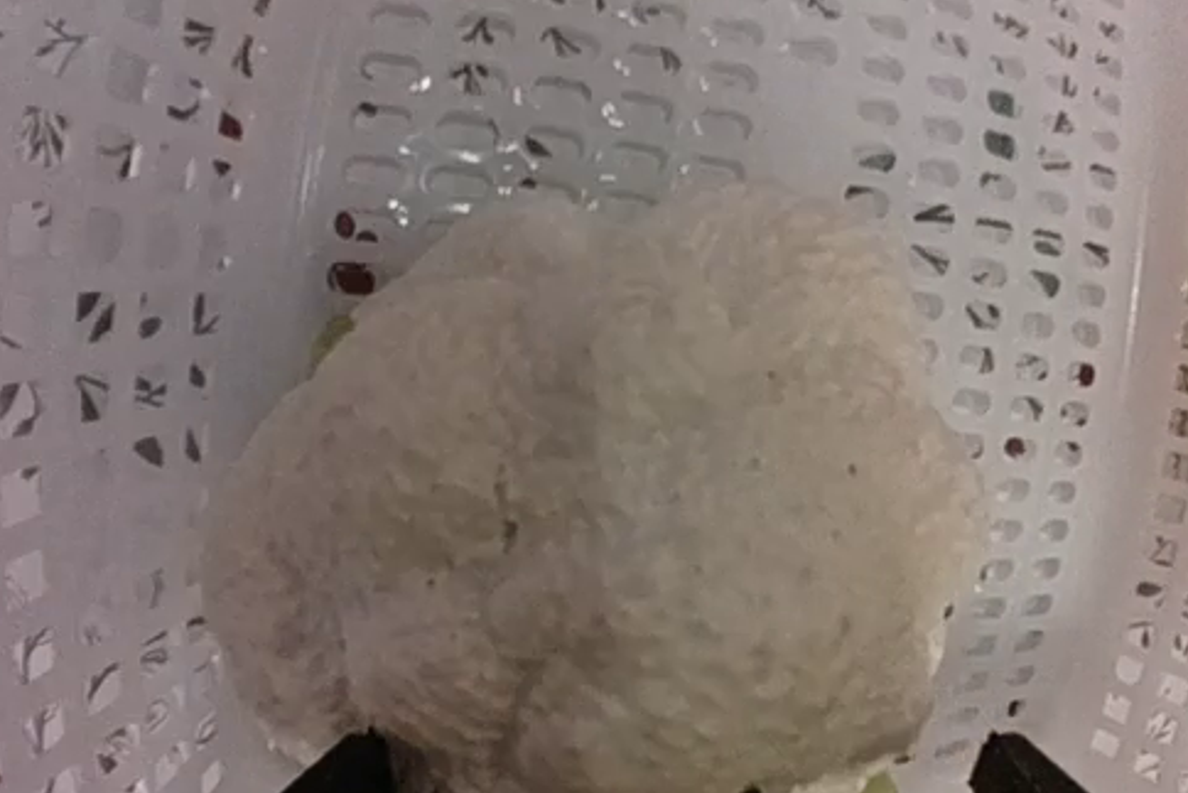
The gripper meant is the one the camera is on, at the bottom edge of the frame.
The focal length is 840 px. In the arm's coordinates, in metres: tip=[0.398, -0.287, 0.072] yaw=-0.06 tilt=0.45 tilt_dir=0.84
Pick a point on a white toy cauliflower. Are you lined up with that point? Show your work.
White toy cauliflower: at (627, 457)
Where the gripper would land: (684, 783)
Offset right in the picture ≈ -0.003 m
Offset up in the picture ≈ 0.039 m
Picture right, in the arm's axes = (cos(yaw), sin(yaw)) = (cos(-0.06), sin(-0.06)) = (0.998, -0.060)
Picture up, in the arm's axes = (-sin(yaw), cos(yaw)) = (0.060, 0.998)
Move = offset right × picture right + offset up × picture up = -0.003 × (0.998, -0.060) + 0.039 × (0.060, 0.998) = (-0.001, 0.039) m
Target = tip + move = (0.398, -0.287) + (-0.001, 0.039) = (0.397, -0.248) m
Distance to move = √((-0.001)² + 0.039²) = 0.039 m
Lined up (within 0.02 m)? 0.039 ≥ 0.02, so no
